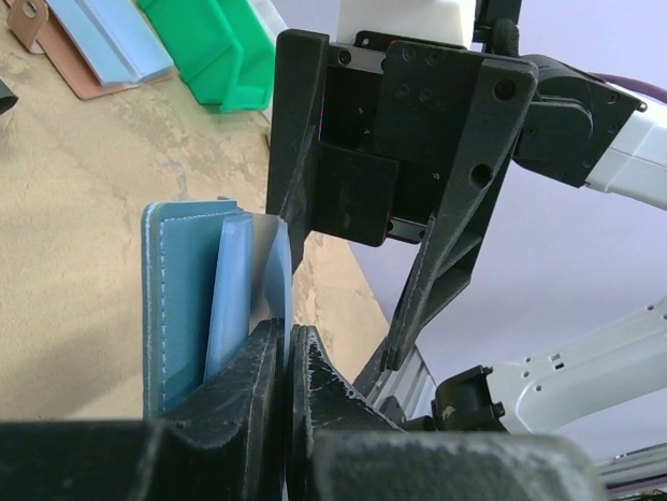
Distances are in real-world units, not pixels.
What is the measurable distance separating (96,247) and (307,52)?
20.2cm

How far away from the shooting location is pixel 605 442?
28.17 inches

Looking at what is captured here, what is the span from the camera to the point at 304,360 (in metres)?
0.104

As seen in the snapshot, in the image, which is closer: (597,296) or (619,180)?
(619,180)

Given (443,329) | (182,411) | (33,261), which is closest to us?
(182,411)

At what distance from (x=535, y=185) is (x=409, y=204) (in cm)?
53.7

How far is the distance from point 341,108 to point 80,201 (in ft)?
0.666

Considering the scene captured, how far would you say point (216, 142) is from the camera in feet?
1.700

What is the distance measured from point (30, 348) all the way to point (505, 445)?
270 millimetres

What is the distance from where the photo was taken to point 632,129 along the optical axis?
0.277m

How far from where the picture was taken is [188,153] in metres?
0.456

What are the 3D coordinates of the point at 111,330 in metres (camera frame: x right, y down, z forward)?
(-0.141, 0.051, 0.286)

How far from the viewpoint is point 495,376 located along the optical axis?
1.484 feet

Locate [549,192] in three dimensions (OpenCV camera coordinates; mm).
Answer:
(315, -84, 690)

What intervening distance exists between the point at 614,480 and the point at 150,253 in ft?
2.662

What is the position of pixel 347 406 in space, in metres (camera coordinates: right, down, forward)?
(0.002, 0.027, 0.079)

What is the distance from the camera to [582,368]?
1.335 ft

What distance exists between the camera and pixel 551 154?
27.2cm

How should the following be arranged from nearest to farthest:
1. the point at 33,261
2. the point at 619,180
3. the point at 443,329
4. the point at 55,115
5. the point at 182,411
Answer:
the point at 182,411 → the point at 33,261 → the point at 619,180 → the point at 55,115 → the point at 443,329

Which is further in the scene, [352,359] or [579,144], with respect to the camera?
[352,359]

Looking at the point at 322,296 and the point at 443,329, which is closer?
the point at 322,296

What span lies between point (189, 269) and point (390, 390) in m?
0.568

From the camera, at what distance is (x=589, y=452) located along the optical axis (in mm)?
725
